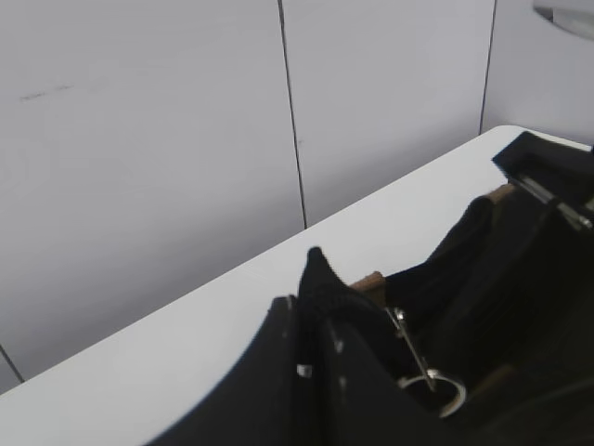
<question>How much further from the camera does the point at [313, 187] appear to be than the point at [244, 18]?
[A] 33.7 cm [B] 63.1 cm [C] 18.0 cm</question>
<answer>[C]</answer>
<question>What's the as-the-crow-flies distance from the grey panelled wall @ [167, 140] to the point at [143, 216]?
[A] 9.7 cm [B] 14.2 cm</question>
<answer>[A]</answer>
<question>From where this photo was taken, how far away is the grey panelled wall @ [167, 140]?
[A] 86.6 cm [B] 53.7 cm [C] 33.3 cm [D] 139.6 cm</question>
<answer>[B]</answer>
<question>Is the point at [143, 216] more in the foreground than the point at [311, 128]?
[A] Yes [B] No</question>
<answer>[A]</answer>
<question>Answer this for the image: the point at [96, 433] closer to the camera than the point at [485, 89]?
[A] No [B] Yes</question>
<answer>[B]</answer>
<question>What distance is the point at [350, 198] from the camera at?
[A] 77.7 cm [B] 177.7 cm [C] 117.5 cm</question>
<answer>[A]</answer>
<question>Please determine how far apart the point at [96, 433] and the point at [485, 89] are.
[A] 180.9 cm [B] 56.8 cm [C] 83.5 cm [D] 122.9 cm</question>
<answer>[C]</answer>
